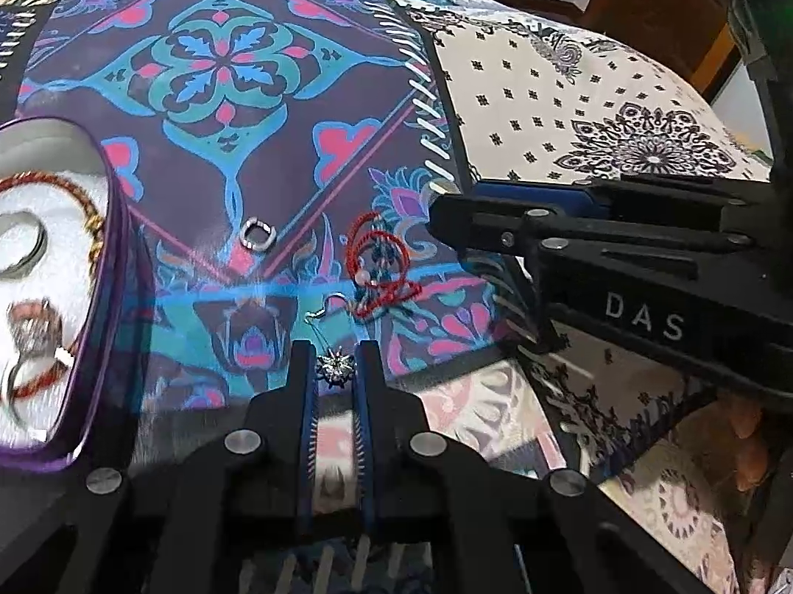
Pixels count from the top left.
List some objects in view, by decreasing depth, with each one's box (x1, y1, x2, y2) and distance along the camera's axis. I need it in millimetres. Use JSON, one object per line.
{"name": "red string bracelet", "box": [345, 211, 421, 319], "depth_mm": 149}
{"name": "pink gemstone ring", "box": [1, 300, 74, 442], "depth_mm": 80}

